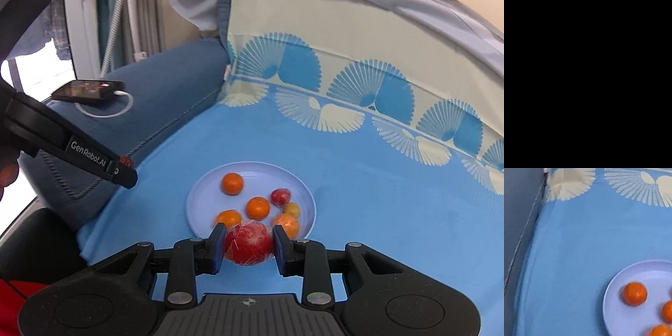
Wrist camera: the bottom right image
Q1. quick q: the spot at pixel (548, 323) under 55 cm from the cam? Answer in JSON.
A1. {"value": true}

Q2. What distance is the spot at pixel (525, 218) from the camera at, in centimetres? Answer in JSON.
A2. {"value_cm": 46.6}

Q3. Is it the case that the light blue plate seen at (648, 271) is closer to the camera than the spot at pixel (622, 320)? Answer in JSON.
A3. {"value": false}

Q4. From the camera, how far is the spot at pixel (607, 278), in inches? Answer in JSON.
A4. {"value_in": 15.9}

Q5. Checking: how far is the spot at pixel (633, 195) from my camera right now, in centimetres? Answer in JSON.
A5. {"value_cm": 59.4}

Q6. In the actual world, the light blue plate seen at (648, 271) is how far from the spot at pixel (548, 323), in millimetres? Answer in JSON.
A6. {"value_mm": 191}

